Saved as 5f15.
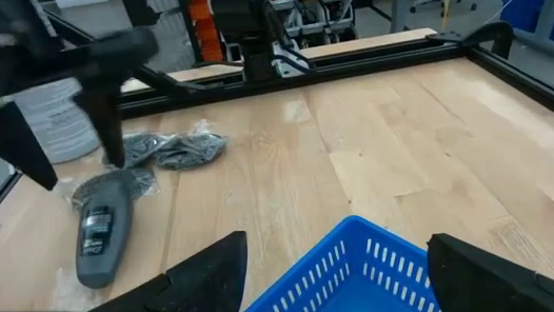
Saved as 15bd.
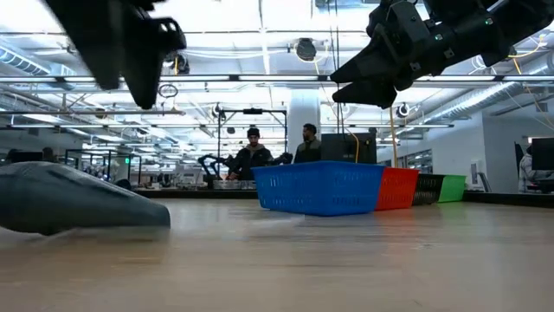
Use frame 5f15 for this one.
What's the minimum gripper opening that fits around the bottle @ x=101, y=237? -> Probably around 4.7 cm.
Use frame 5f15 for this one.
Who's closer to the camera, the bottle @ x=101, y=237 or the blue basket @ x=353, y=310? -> I'd say the blue basket.
